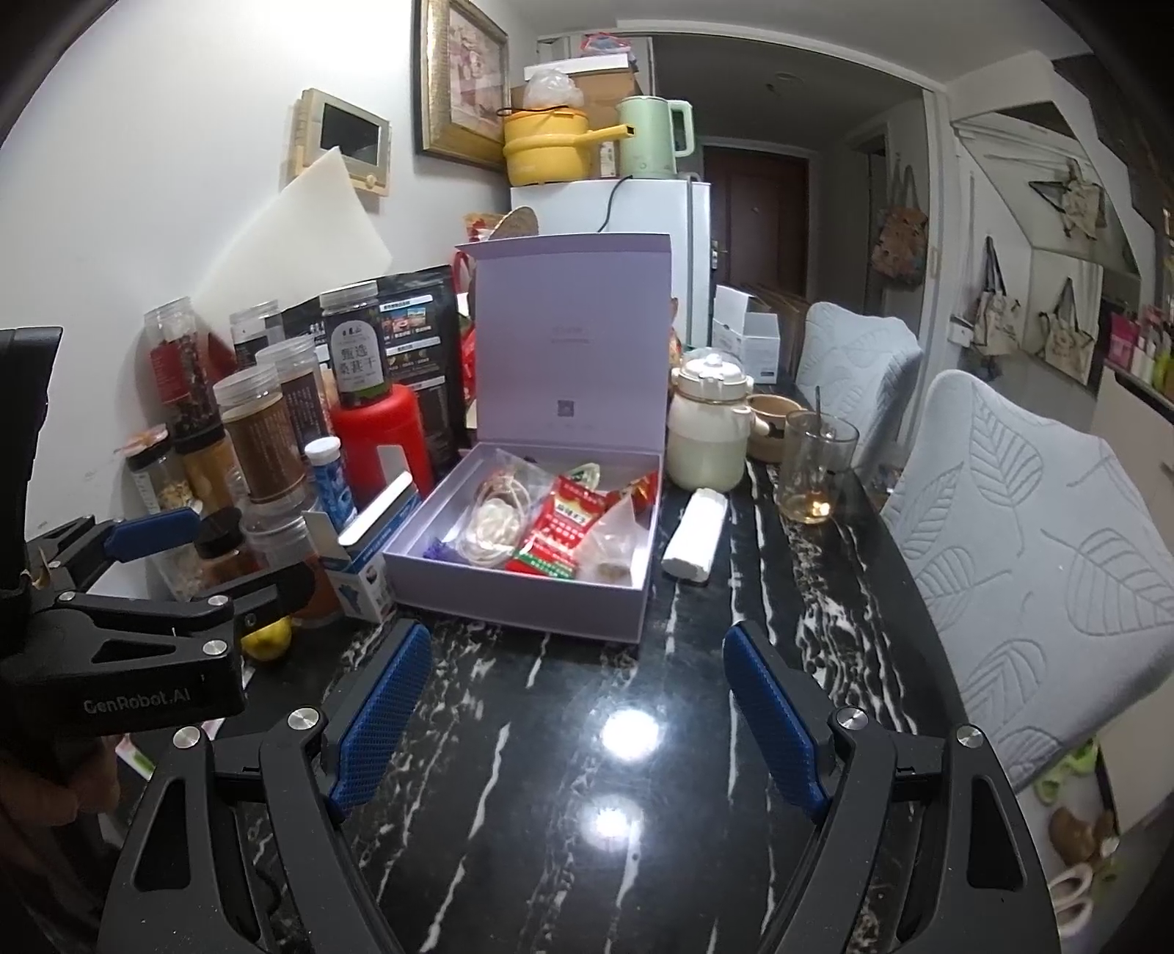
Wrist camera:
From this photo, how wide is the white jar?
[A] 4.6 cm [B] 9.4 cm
B
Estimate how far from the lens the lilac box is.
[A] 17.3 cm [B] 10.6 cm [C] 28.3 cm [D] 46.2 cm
D
